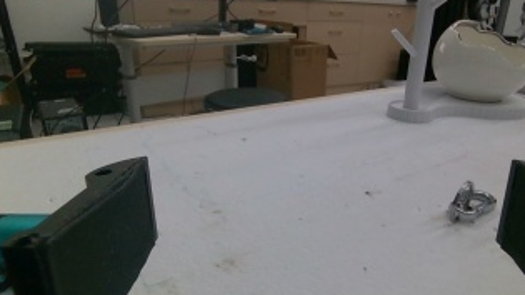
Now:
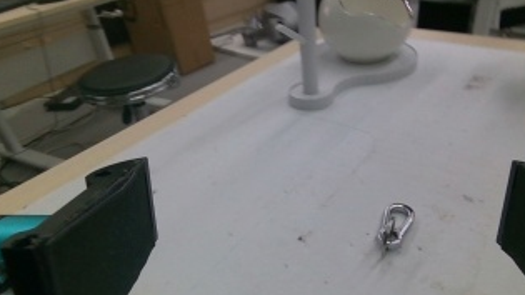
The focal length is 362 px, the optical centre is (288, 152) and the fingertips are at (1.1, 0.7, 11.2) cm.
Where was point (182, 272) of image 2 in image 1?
[249, 186]
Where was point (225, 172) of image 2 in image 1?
[311, 141]
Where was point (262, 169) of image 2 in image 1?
[346, 145]
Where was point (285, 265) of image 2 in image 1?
[346, 205]
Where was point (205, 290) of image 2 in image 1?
[265, 201]
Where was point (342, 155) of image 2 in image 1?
[429, 153]
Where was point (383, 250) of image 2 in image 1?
[452, 218]
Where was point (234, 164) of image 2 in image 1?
[320, 138]
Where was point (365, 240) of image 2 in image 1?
[435, 209]
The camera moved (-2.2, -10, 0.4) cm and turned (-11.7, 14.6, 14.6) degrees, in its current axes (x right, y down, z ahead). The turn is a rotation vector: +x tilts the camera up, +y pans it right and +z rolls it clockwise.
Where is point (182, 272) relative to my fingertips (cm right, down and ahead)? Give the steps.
Same point in image 1: (249, 186)
Lens distortion: small
With the camera's turn undone = (249, 186) rotated by (11.7, -14.6, -14.6) degrees = (153, 134)
Shift in y = 134 - 272 = -138 px
Pixels from centre = 134 - 152 = -18 px
Depth = (focal length · move down - pixels from centre · move ahead) / shift = (362 · (-10) - (-18) · 0.4) / (-138) = (-3620 - (-7.2)) / (-138) = -3612.8 / (-138) = 26.2 cm
Right of the camera = (x - centre x) · depth / focal length = (182 - 288) · 26.2 / 362 = -7.7 cm
Down from the camera = (y - centre y) · depth / focal length = (272 - 152) · 26.2 / 362 = 8.7 cm
From the fingertips = (right, down, depth) - fingertips = (-7.7, 8.7, 26.2) - (1.1, 0.7, 11.2) = (-8.8, 8.0, 15.0) cm
Would the fingertips close on that exact spot? no
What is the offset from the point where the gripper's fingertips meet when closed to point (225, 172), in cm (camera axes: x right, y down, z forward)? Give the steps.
Same point in image 1: (311, 141)
Lens distortion: small
With the camera's turn undone = (311, 141) rotated by (11.7, -14.6, -14.6) degrees = (204, 71)
Shift in y = 71 - 172 = -101 px
Pixels from centre = 71 - 152 = -81 px
Depth = (focal length · move down - pixels from centre · move ahead) / shift = (362 · (-10) - (-81) · 0.4) / (-101) = (-3620 - (-32.4)) / (-101) = -3587.6 / (-101) = 35.5 cm
Right of the camera = (x - centre x) · depth / focal length = (225 - 288) · 35.5 / 362 = -6.2 cm
Down from the camera = (y - centre y) · depth / focal length = (172 - 152) · 35.5 / 362 = 2.0 cm
From the fingertips = (right, down, depth) - fingertips = (-6.2, 2.0, 35.5) - (1.1, 0.7, 11.2) = (-7.3, 1.3, 24.3) cm
Would the fingertips close on that exact spot? no
